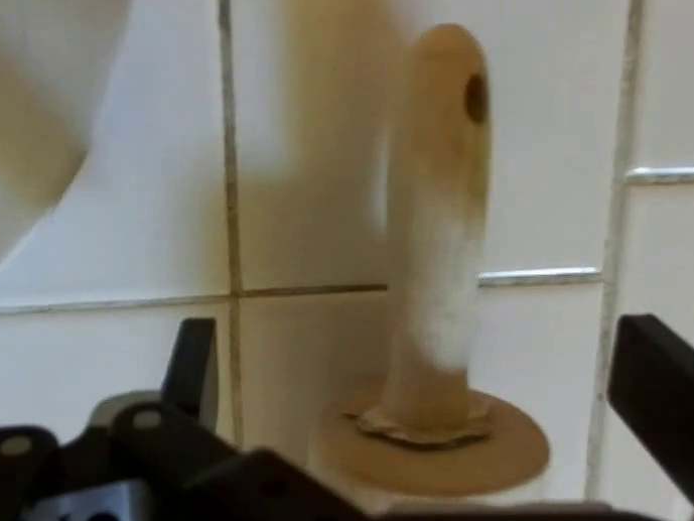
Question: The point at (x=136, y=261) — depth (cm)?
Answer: 19.1 cm.

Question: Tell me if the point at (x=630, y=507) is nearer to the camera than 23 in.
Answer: Yes.

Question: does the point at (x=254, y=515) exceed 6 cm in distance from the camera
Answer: Yes.

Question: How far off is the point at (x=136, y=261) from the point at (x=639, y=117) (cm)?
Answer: 13.7 cm.

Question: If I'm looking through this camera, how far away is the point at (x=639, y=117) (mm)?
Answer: 201 mm.

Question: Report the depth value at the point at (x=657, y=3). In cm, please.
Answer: 19.4 cm.

